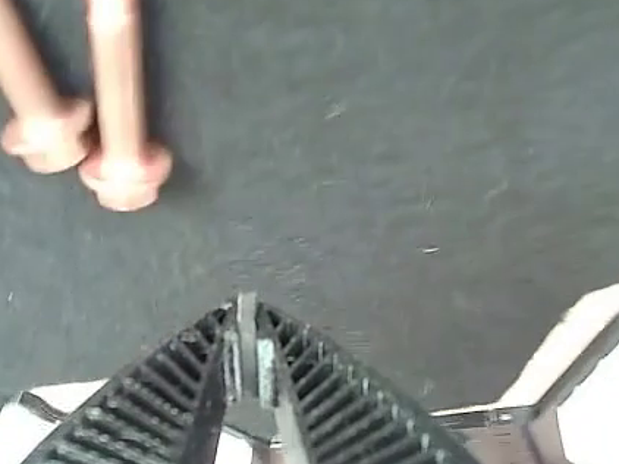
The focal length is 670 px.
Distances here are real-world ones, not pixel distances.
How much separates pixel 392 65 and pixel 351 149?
2.4cm

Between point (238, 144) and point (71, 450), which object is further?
point (238, 144)

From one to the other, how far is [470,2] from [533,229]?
6.2 cm

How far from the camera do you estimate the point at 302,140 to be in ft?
0.514

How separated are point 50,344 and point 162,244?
76 mm

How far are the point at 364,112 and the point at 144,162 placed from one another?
0.186ft

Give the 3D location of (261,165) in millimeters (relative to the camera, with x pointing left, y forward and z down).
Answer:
(12, 164, -16)

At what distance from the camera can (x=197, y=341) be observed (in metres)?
0.119

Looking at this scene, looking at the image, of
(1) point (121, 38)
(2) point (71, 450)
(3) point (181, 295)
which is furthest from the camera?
(3) point (181, 295)

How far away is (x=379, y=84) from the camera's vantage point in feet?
0.468

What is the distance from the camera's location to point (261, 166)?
0.539 feet

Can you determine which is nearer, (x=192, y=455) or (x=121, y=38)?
(x=192, y=455)

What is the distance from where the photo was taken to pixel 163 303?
0.208 m

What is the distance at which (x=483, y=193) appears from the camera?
158 mm

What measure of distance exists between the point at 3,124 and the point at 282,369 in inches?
4.15

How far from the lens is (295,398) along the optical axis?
0.344 ft

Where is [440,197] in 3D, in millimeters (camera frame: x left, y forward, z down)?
(-32, 162, -8)

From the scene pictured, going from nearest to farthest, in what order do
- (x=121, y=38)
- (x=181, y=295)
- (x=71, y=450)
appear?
(x=71, y=450) → (x=121, y=38) → (x=181, y=295)

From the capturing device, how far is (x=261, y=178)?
167mm

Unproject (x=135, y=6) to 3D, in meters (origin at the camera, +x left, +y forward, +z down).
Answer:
(0.036, 0.140, -0.047)

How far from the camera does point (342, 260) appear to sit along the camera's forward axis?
0.182m

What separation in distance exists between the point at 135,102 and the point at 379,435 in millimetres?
97

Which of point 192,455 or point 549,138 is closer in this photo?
point 192,455
